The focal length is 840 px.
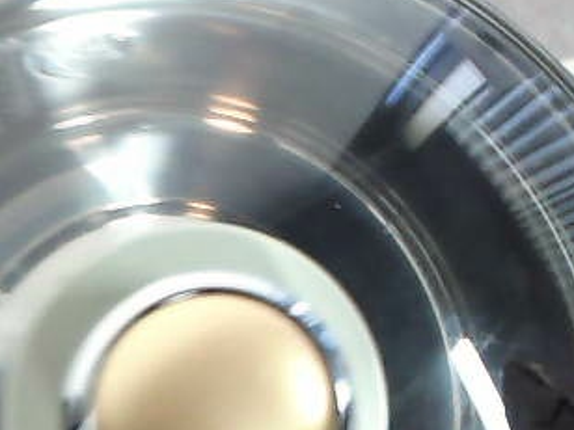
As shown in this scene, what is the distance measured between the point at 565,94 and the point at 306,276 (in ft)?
0.357

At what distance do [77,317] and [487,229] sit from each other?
13.9 cm

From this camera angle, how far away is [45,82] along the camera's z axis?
0.732ft

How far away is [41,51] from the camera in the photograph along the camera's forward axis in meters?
0.217

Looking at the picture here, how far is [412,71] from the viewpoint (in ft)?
0.792

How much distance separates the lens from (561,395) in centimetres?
11.7

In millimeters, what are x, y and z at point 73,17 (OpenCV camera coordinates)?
(-55, -51, 216)

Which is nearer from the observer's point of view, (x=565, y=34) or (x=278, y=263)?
(x=278, y=263)

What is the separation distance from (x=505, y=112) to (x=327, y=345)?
0.380ft

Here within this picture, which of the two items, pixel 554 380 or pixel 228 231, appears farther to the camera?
pixel 228 231

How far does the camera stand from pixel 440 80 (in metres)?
0.240

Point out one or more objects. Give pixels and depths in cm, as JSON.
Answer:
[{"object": "lid", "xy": [170, 233], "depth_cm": 16.0}, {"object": "knob", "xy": [204, 427], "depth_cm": 13.5}]

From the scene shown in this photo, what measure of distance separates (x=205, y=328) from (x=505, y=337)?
5.40 inches

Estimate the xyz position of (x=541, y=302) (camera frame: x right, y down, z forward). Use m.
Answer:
(0.070, 0.024, 0.242)

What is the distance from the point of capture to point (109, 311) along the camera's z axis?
0.474ft

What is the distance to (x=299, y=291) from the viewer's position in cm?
15.1

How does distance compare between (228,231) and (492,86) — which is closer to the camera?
(228,231)

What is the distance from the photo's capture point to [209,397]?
0.447ft
